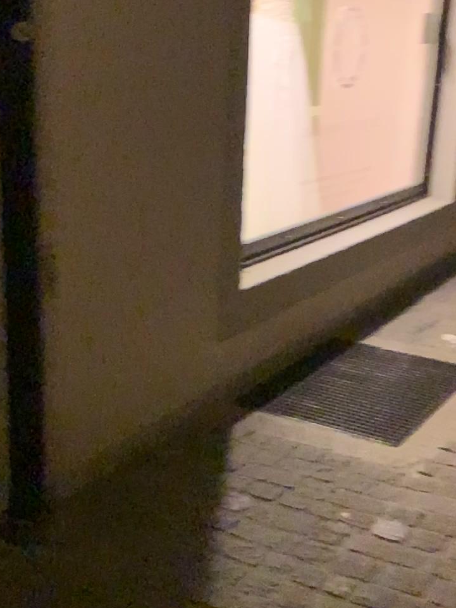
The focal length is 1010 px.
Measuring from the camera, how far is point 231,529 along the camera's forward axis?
8.80 feet

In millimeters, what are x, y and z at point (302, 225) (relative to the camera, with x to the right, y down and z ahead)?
(304, -319, 4103)

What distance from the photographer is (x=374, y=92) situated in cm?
464

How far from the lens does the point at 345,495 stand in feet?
9.53

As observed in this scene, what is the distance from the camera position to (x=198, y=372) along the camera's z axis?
10.8 ft

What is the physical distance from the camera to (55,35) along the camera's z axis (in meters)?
2.42

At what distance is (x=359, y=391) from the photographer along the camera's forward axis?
3696 mm

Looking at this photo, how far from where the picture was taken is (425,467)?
3.11 m

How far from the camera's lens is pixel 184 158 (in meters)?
2.99

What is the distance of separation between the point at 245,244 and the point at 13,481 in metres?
1.29

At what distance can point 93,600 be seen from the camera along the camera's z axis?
2331 mm

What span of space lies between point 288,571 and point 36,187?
1118mm

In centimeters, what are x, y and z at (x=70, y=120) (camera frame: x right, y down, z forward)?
(-39, -45, 252)

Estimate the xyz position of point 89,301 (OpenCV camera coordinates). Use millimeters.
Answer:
(-370, -7, 2714)
